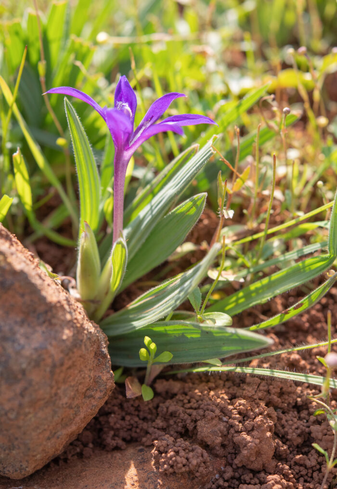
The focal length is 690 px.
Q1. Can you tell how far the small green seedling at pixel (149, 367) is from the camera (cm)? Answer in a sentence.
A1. It's roughly 28.0 cm from the lens.

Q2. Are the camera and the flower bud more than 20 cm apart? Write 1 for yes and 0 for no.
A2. 1

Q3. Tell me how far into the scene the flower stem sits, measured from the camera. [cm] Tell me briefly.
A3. Approximately 27.3 cm.

